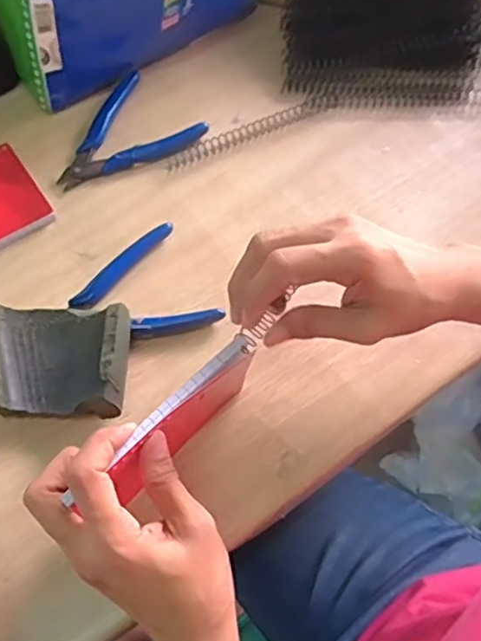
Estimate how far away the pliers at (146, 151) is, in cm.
49.3
